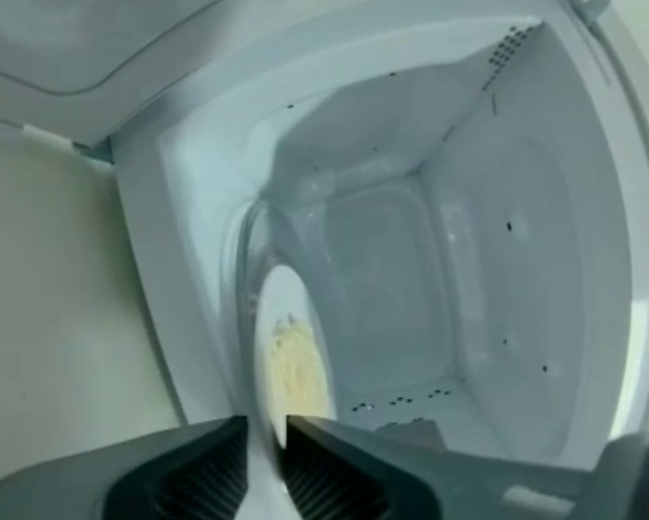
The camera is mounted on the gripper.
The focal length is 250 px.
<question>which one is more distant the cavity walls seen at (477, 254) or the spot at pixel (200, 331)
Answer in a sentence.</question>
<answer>Of the cavity walls seen at (477, 254) and the spot at pixel (200, 331), the one farther from the camera is the cavity walls seen at (477, 254).</answer>
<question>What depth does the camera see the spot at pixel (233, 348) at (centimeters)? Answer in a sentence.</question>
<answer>The depth of the spot at pixel (233, 348) is 11.3 centimeters.</answer>
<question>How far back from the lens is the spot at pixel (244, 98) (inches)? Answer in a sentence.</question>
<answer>The distance between the lens and the spot at pixel (244, 98) is 4.2 inches.</answer>
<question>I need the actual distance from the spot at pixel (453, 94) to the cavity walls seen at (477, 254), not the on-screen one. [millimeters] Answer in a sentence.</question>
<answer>The real-world distance between the spot at pixel (453, 94) and the cavity walls seen at (477, 254) is approximately 159 millimeters.</answer>
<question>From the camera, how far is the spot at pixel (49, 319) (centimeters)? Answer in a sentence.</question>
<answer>The spot at pixel (49, 319) lies at roughly 6.5 centimeters from the camera.</answer>
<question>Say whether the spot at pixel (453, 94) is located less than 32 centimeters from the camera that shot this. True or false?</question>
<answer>True.</answer>
